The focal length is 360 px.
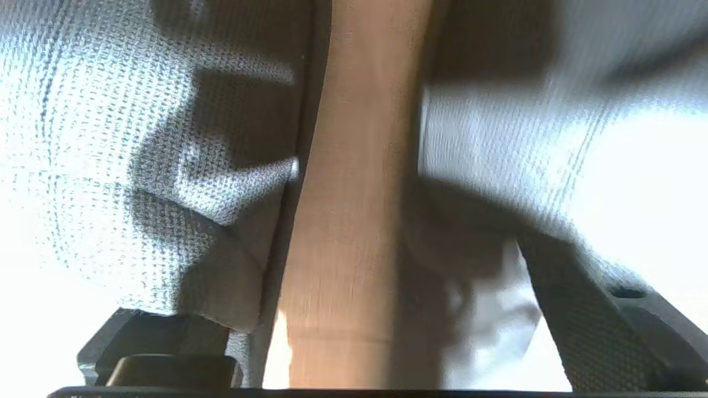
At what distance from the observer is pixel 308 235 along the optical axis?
15.8 cm

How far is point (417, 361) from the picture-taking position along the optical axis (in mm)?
179

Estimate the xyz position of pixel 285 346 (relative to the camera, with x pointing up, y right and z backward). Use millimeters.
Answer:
(-75, -36, -183)

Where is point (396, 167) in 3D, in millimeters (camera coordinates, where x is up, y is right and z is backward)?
(13, 17, -147)

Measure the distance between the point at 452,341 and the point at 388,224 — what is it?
0.063 m

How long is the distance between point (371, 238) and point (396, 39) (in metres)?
0.082

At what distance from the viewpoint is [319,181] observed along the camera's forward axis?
14.6 centimetres

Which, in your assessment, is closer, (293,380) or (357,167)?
(357,167)

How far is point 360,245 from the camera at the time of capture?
6.38 inches

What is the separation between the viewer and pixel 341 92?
130mm

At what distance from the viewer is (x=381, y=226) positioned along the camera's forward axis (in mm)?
158

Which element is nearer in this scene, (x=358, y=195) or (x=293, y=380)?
(x=358, y=195)

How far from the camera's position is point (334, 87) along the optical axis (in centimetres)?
12.9

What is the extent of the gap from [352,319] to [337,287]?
2.1 centimetres

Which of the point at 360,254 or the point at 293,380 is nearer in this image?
the point at 360,254

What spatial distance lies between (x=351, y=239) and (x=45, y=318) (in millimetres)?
151

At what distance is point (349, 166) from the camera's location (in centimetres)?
14.4

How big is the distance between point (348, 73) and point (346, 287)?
9.6 centimetres

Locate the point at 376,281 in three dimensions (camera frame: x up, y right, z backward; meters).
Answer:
(-0.039, 0.010, -0.170)

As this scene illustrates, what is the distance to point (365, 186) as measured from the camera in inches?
5.88
